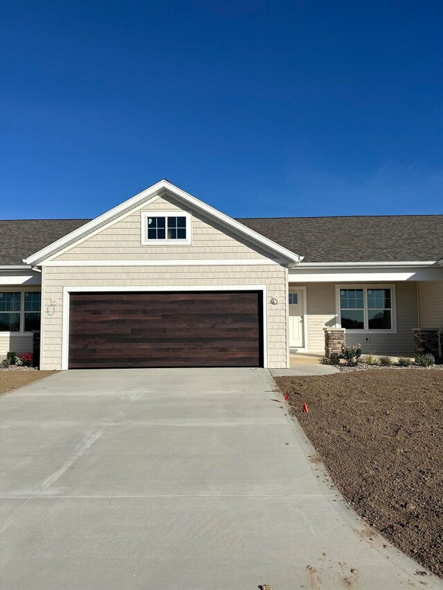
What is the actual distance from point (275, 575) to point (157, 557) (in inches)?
32.7

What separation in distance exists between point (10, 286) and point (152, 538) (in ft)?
45.1

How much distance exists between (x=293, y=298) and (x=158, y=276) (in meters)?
5.70

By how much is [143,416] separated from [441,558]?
4737 millimetres

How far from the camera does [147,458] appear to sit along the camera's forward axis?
498 centimetres

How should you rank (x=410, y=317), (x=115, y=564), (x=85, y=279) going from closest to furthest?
1. (x=115, y=564)
2. (x=85, y=279)
3. (x=410, y=317)

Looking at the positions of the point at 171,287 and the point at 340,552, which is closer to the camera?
the point at 340,552

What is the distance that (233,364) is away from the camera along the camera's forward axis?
12.1 metres

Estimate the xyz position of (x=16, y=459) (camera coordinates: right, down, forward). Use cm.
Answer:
(-238, 191, 497)

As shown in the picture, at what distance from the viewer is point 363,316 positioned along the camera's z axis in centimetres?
1545

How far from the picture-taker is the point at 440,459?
187 inches

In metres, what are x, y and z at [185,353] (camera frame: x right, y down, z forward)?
(-1.01, 1.66, 12.09)

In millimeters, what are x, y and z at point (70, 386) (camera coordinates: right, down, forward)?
(-3307, 2022, 9422)

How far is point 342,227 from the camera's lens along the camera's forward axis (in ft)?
58.3

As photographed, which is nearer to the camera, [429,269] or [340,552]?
[340,552]

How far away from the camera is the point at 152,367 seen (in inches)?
476

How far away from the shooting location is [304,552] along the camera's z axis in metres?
3.08

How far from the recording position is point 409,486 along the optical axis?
13.3 feet

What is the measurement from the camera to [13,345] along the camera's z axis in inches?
600

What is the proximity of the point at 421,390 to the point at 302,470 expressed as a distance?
5120mm

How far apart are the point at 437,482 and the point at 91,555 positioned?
319cm

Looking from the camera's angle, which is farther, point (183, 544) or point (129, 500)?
point (129, 500)

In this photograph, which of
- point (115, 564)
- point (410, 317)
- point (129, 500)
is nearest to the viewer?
point (115, 564)
